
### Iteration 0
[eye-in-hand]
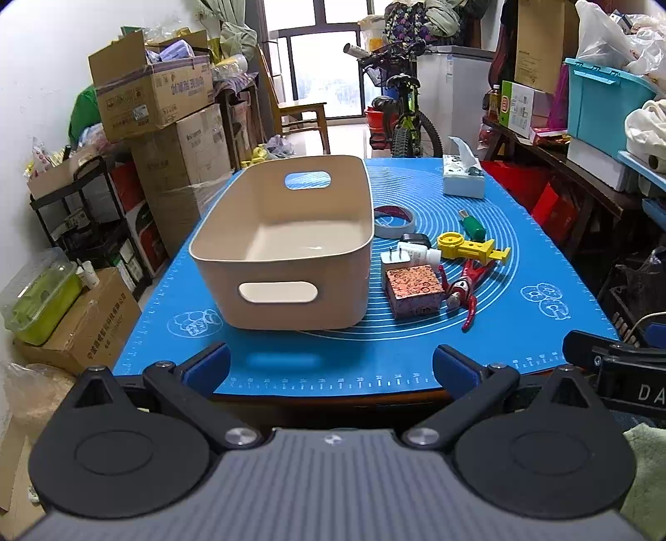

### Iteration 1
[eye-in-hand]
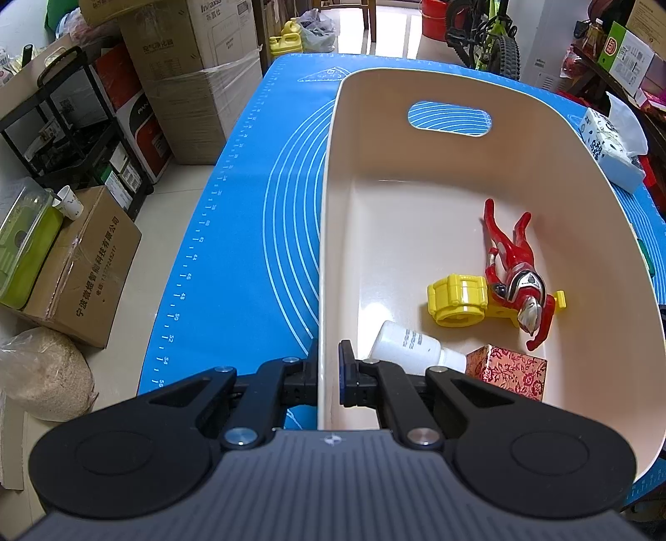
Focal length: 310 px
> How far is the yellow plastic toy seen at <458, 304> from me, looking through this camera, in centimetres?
Its depth is about 19.2 cm.
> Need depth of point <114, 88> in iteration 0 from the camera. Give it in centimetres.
Somewhere near 69.5 cm.
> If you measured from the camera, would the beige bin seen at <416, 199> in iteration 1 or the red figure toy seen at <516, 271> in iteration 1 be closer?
The red figure toy, by the look of it.
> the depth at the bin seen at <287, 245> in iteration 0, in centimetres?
Close to 49.8 cm.
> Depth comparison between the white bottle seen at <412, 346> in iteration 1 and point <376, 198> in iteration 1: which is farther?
I'd go with point <376, 198> in iteration 1.
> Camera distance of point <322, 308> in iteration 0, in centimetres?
Close to 32.1 cm.
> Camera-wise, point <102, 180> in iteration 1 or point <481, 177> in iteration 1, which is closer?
Point <481, 177> in iteration 1 sits closer.
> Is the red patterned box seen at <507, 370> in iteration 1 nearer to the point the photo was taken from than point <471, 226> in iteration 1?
yep
